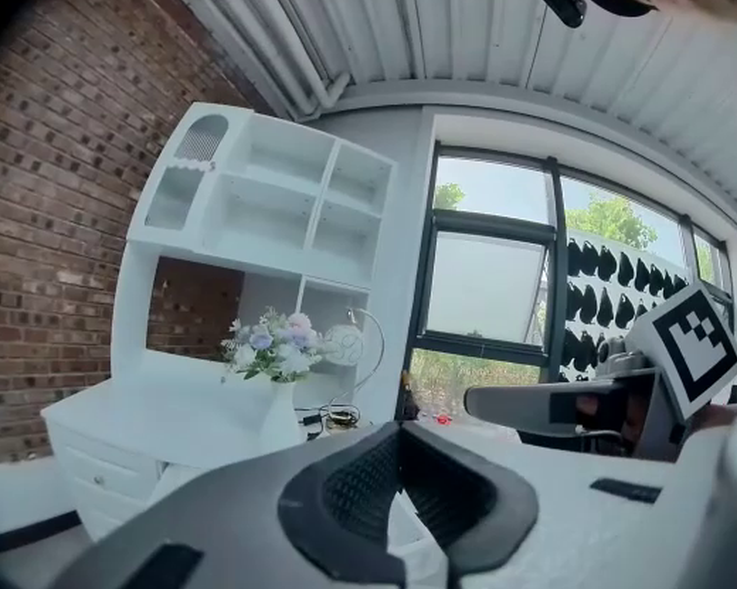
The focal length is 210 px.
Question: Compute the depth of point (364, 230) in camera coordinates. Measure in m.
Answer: 1.083 meters.

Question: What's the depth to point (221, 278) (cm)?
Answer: 125.6 centimeters.

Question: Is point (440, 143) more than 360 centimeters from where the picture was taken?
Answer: No.

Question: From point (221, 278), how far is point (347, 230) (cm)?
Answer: 85.9 centimeters.

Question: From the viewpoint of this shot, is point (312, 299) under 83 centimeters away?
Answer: No.

